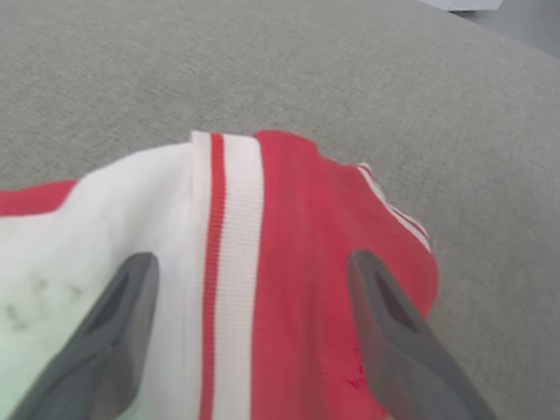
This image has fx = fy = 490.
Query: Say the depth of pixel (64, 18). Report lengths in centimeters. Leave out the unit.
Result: 30.8
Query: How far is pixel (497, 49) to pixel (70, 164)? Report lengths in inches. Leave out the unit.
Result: 13.2
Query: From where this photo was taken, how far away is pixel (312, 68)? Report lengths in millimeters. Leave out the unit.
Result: 311
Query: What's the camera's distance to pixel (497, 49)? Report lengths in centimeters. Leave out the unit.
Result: 39.0
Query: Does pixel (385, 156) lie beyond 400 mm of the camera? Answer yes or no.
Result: no
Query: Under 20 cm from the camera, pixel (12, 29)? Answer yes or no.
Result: no
